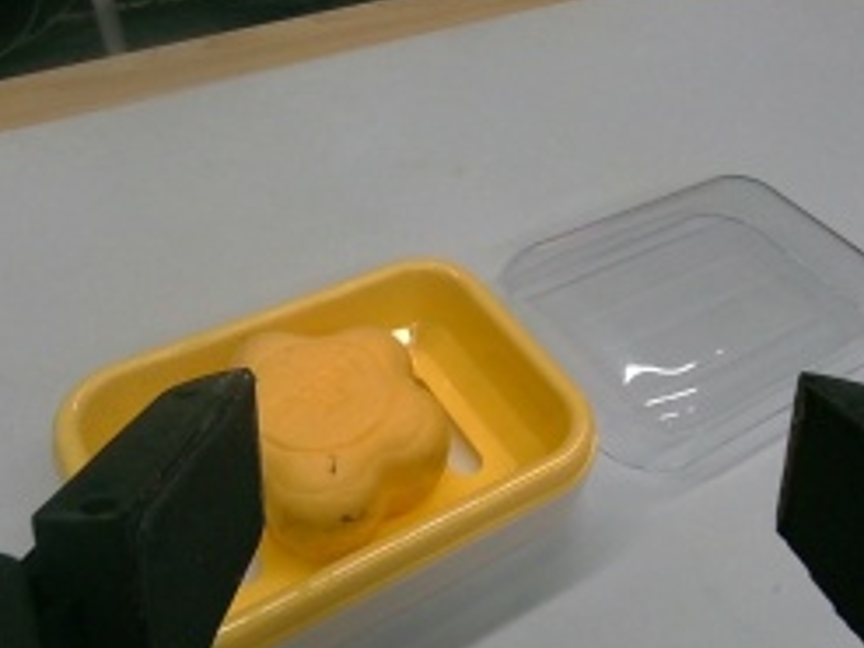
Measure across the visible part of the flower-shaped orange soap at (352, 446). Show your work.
Physical size ≈ 5.5 cm
Opposite edges: (331, 338), (370, 537)
Size in pixels = √((370 - 331)² + (537 - 338)²) = 203 px
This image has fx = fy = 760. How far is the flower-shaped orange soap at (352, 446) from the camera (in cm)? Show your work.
Depth = focal length · physical size / size in pixels = 760 · 5.5 / 203 = 20.6 cm
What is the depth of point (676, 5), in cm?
47.0
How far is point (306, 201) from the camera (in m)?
0.322
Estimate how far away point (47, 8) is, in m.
1.455
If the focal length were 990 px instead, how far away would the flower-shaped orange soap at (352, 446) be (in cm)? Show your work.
Depth = focal length · physical size / size in pixels = 990 · 5.5 / 203 = 26.8 cm
